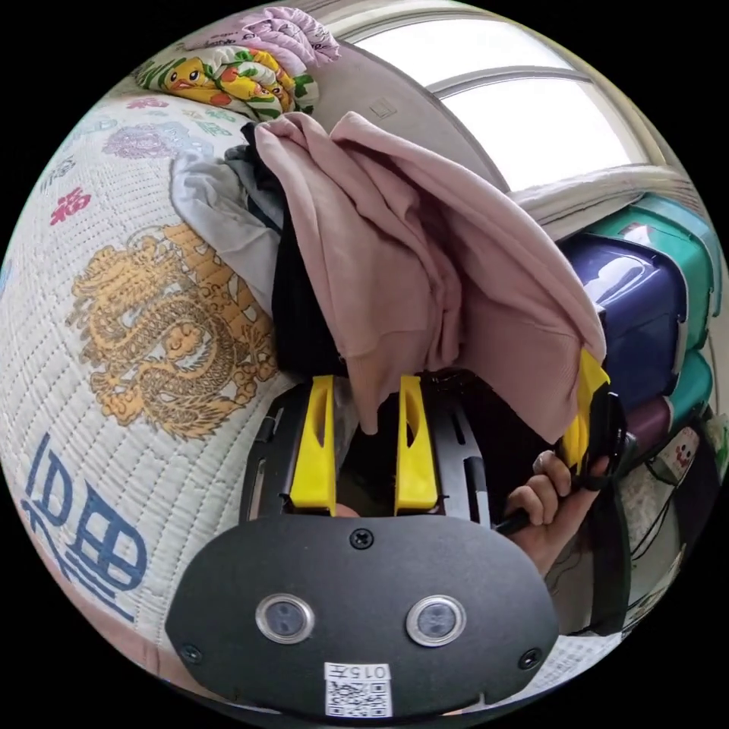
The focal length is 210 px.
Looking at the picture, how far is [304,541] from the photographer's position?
0.144 ft

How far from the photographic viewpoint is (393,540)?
4.5cm

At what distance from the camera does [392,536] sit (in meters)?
0.05
